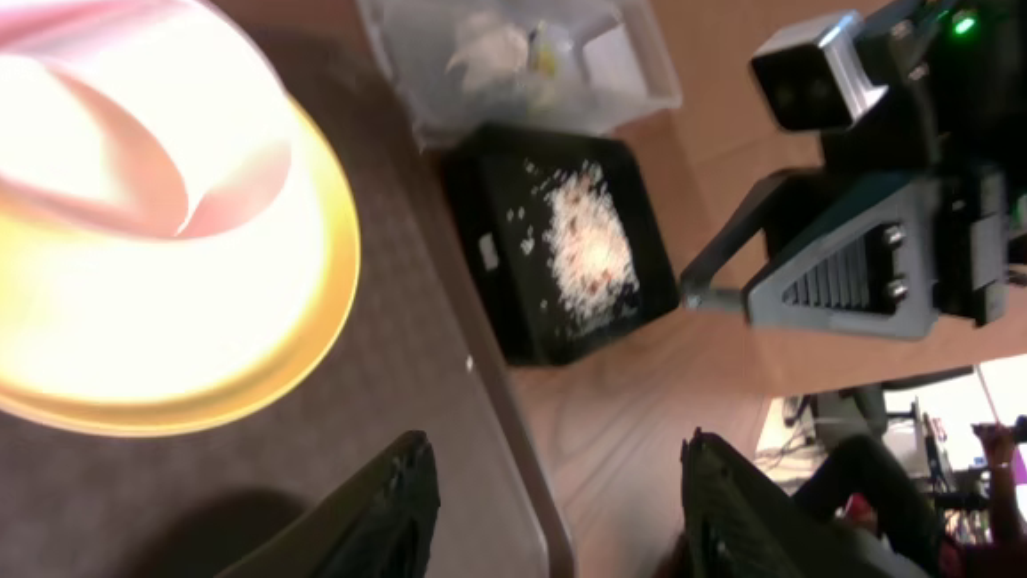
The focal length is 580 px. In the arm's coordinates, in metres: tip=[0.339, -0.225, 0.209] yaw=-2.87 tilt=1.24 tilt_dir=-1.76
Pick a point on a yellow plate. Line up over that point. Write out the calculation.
Yellow plate: pixel (157, 335)
Spot straight below the gripper: (80, 539)
Offset right in the image: about -0.003 m
Offset up in the image: about 0.078 m
Image right, in the arm's axes = (cos(yaw), sin(yaw)) = (cos(-2.87), sin(-2.87)) = (-0.963, -0.268)
Image up, in the arm's axes = (-sin(yaw), cos(yaw)) = (0.268, -0.963)
Move = offset right * image right + offset up * image up = -0.003 * (-0.963, -0.268) + 0.078 * (0.268, -0.963) = (0.024, -0.074) m
Goal = tip + move = (0.339, -0.225) + (0.024, -0.074) = (0.363, -0.299) m
Distance to move = sqrt(0.024^2 + (-0.074)^2) = 0.078 m
Lined up before the move (within 0.02 m)? 0.078 >= 0.02, so no
